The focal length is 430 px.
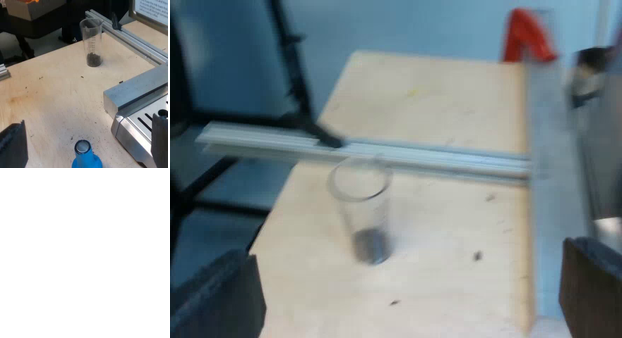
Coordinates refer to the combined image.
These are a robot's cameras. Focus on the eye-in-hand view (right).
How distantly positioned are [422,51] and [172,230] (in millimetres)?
930

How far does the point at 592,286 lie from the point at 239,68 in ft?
5.194

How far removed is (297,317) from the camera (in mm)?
398

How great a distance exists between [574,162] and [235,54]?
1314mm

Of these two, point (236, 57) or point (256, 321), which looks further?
point (236, 57)

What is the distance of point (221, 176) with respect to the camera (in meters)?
1.557

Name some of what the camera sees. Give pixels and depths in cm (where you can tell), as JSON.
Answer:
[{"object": "wooden table", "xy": [445, 239], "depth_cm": 45.3}, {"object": "aluminium rail", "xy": [383, 151], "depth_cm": 51.5}, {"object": "red-ended handle", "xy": [527, 35], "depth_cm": 62.7}, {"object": "clear measuring glass", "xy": [360, 211]}]

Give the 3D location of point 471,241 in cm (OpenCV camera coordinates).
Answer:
(7.3, 6.5, 45.1)

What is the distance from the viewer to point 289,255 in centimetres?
44.5

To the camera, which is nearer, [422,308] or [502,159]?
[422,308]

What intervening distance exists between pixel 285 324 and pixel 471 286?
0.177 m

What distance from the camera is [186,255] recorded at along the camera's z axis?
4.394 feet

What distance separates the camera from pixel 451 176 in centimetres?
50.8

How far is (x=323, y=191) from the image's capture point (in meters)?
0.506

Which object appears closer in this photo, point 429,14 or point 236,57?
point 429,14

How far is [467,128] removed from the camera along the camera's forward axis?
0.577 meters

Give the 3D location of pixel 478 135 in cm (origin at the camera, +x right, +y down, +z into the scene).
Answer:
(10.1, -5.9, 56.7)

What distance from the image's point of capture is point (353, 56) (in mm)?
710
